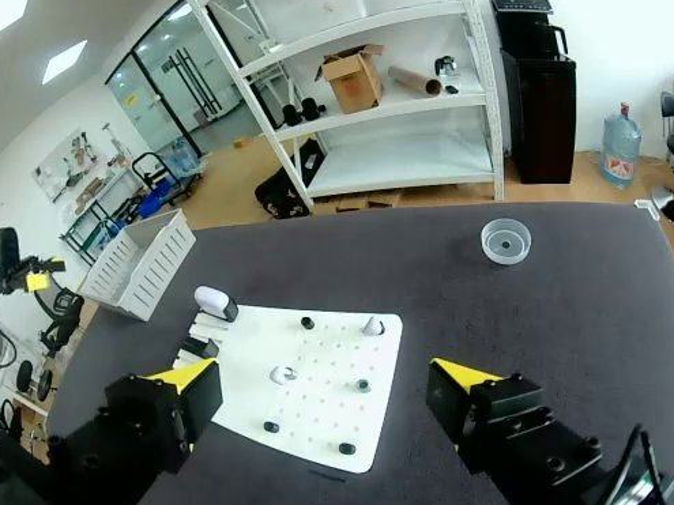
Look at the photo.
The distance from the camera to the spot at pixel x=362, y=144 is 1884 mm.
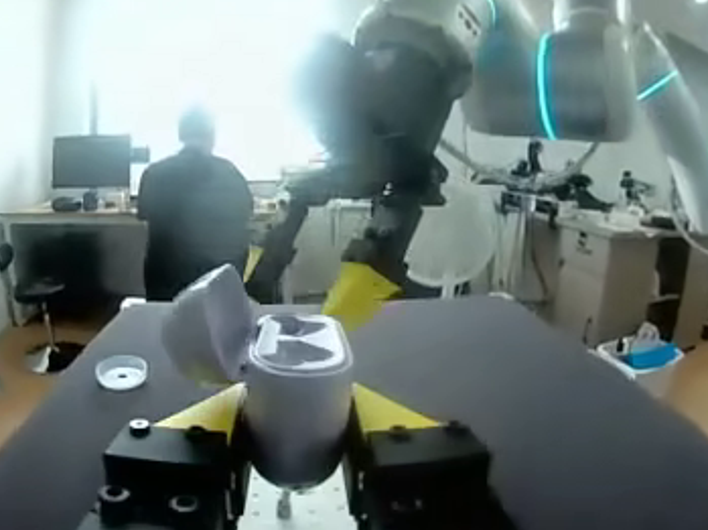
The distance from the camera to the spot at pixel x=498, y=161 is 3001 mm.
